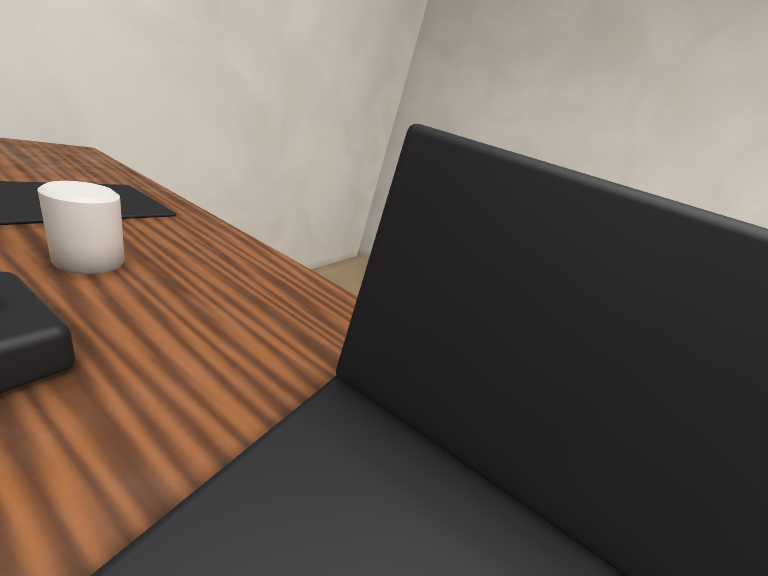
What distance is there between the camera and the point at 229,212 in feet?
4.880

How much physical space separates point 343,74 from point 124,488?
2.002m

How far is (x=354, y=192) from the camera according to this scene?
232.4 centimetres

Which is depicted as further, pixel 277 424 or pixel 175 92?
pixel 175 92

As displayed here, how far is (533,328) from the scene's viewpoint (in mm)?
223

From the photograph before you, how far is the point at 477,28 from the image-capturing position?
2.028 meters

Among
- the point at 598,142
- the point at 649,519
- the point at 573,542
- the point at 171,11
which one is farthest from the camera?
the point at 598,142

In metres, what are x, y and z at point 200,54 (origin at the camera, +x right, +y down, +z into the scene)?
(-0.660, -0.840, 1.097)

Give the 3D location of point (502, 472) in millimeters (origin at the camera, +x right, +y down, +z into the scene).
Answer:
(103, 161, 265)

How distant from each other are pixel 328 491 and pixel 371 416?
83mm

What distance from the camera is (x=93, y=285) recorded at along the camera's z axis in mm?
378

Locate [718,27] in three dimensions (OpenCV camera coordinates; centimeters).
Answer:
(169.6, -132.0, 154.6)

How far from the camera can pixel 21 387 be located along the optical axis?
24.9cm

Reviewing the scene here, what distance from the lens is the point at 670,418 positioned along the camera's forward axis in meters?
0.197

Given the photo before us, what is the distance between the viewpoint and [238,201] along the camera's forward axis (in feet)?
4.929

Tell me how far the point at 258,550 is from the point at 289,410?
12.3 cm

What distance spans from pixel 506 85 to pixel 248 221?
1.876 metres

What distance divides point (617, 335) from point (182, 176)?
149.3 centimetres

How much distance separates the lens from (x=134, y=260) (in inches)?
17.70

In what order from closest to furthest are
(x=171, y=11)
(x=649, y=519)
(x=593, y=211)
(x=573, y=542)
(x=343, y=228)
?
1. (x=593, y=211)
2. (x=649, y=519)
3. (x=573, y=542)
4. (x=171, y=11)
5. (x=343, y=228)

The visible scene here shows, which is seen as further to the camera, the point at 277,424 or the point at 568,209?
the point at 277,424

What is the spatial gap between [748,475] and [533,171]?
0.227 metres

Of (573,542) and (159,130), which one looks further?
(159,130)
